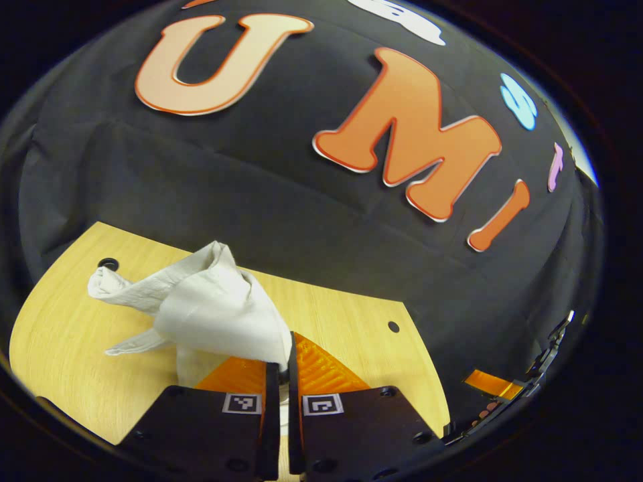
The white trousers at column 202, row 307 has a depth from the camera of 123 mm.
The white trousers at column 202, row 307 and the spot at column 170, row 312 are 24 mm apart.
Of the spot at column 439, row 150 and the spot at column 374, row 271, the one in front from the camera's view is the spot at column 439, row 150.
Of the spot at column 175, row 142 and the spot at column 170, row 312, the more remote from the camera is the spot at column 175, row 142.
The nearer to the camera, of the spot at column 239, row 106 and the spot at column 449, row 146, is the spot at column 239, row 106.
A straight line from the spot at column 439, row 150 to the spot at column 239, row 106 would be 373 mm long.
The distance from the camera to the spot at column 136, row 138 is 266 mm.
